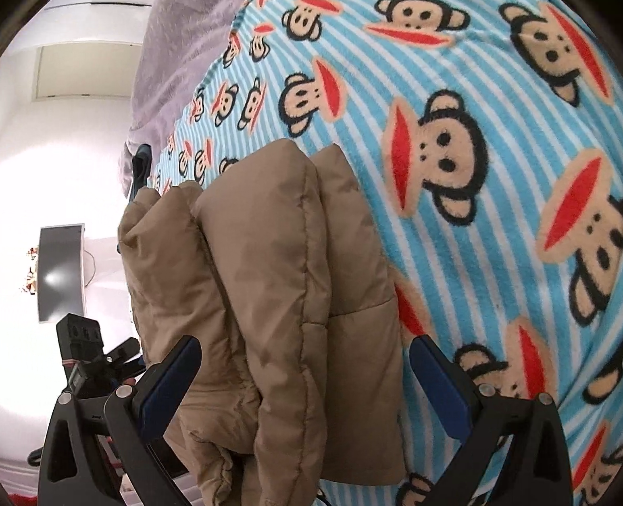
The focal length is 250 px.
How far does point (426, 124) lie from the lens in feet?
0.373

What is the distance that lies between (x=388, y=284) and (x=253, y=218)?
8.0 cm

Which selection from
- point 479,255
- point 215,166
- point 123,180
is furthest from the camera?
point 123,180

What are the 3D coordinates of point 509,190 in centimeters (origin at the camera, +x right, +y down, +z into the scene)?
(9.5, -3.2, 8.8)

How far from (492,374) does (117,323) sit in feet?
6.589

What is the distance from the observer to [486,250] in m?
0.103

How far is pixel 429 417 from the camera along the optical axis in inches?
4.75

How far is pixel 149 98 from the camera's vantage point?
0.616 m

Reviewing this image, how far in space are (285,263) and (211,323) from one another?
0.055 metres

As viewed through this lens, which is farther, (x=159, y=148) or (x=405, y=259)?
(x=159, y=148)

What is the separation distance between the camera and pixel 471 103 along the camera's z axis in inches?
3.54

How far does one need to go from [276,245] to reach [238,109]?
0.240 meters

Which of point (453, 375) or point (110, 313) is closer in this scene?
point (453, 375)

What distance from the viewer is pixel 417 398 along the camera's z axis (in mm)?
128

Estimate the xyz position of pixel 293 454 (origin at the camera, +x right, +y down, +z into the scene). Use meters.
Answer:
(-0.008, 0.091, 0.084)

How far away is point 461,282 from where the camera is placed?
11.4 centimetres

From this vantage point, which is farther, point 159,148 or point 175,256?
point 159,148

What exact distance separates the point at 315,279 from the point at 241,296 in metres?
0.033

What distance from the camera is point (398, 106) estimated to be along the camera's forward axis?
12.3 cm

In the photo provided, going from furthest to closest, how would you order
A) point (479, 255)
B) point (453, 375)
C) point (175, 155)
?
point (175, 155) → point (479, 255) → point (453, 375)

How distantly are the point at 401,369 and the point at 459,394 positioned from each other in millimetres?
72

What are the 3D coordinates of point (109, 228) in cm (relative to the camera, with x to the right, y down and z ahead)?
(-164.0, -23.1, 150.8)

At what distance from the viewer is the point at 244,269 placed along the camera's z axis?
10.3 cm
